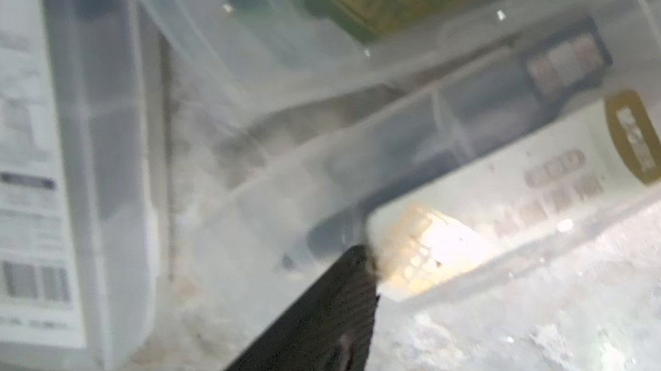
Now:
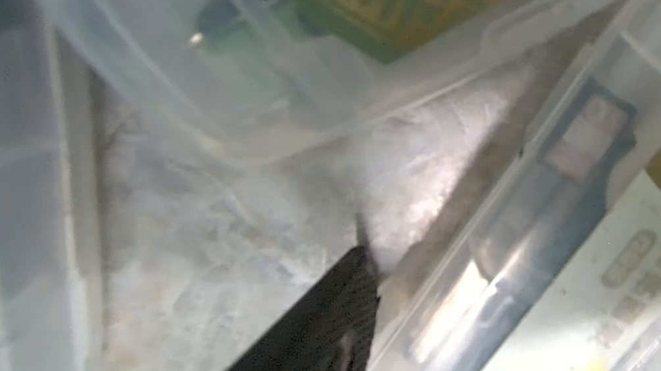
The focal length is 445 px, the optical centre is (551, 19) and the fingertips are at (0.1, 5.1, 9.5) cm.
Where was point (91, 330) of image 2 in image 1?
[161, 256]
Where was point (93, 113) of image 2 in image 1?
[163, 82]
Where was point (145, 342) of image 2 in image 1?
[201, 276]
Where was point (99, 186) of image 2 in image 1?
[168, 141]
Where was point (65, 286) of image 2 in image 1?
[143, 217]
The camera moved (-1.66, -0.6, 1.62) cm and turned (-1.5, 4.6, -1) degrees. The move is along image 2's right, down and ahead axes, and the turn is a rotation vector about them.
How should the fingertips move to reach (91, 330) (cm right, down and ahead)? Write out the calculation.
In image 1: (161, 256)
Lens distortion: small
Without the rotation = (161, 256) rotated by (1.5, -4.6, 1) degrees = (95, 252)
Disparity in y = 252 - 330 = -78 px
Pixels from centre = 252 - 19 = 233 px
Depth = (focal length × move down - pixels from centre × move ahead) / disparity = (445 × (-0.6) - 233 × 1.62) / (-78) = (-267 - 377.46) / (-78) = -644.46 / (-78) = 8.3 cm
Right of the camera ≈ -8.6 cm
Down from the camera ≈ 5.4 cm
From the fingertips = (right, down, depth) - fingertips = (-8.6, 5.4, 8.3) - (0.1, 5.1, 9.5) = (-8.7, 0.3, -1.2) cm
Between the fingers? no
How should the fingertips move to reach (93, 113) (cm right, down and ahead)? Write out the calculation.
In image 1: (163, 82)
Lens distortion: small
Without the rotation = (163, 82) rotated by (1.5, -4.6, 1) degrees = (96, 67)
Disparity in y = 67 - 113 = -46 px
Pixels from centre = 67 - 19 = 48 px
Depth = (focal length × move down - pixels from centre × move ahead) / disparity = (445 × (-0.6) - 48 × 1.62) / (-46) = (-267 - 77.76) / (-46) = -344.76 / (-46) = 7.5 cm
Right of the camera = (x - centre x) × depth / focal length = (93 - 551) × 7.5 / 445 = -7.7 cm
Down from the camera = (y - centre y) × depth / focal length = (113 - 19) × 7.5 / 445 = 1.6 cm
From the fingertips = (right, down, depth) - fingertips = (-7.7, 1.6, 7.5) - (0.1, 5.1, 9.5) = (-7.8, -3.5, -2.0) cm
Between the fingers? no
